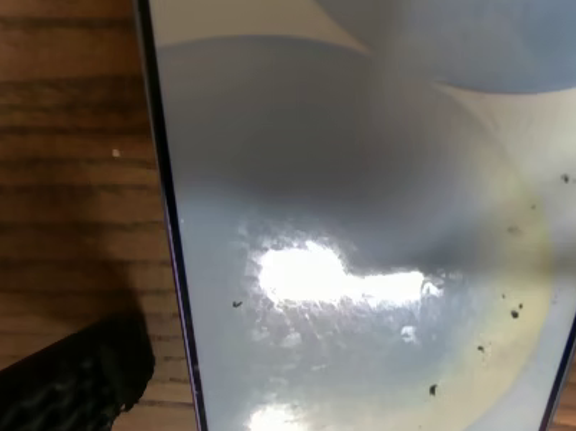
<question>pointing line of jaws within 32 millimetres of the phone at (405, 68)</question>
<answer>no</answer>
